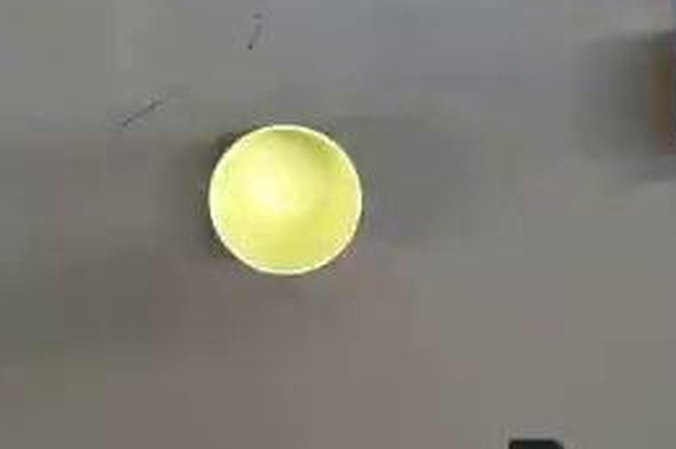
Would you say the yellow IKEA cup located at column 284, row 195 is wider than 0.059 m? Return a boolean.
True
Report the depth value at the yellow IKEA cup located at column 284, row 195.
~55.9 cm
